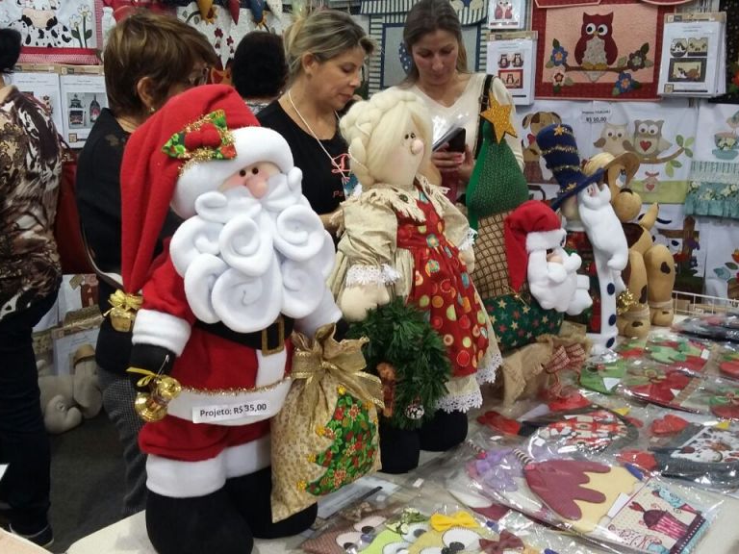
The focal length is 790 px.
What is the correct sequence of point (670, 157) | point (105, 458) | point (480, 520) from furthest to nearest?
point (670, 157) → point (105, 458) → point (480, 520)

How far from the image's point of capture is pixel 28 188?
74.9 inches

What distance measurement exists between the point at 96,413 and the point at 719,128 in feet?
9.17

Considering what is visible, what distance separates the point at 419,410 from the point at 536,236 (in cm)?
51

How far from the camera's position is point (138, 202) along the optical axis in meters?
1.08

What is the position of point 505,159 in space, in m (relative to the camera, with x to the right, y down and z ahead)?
(0.31, -0.27, 1.77)

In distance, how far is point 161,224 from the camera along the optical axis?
1069mm

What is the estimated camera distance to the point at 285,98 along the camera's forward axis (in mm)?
1846

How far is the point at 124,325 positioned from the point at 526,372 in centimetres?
94

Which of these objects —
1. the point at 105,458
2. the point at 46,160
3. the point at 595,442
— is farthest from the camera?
the point at 105,458

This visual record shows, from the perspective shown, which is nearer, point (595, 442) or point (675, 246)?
point (595, 442)

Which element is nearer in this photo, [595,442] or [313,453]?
[313,453]

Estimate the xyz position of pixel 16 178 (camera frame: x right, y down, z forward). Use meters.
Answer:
(-0.84, -0.23, 1.86)

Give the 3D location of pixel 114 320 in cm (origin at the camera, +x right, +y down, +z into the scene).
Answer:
(-35, 6, 106)

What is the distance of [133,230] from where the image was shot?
1.10 m

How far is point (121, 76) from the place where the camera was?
1.55 meters

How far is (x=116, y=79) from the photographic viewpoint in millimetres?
1561

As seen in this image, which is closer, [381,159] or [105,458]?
[381,159]

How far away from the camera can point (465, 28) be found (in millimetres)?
3878

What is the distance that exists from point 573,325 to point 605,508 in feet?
2.22

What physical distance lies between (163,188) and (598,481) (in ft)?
2.87

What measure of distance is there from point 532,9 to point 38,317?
8.60 ft

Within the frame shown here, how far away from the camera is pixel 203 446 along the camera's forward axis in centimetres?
111
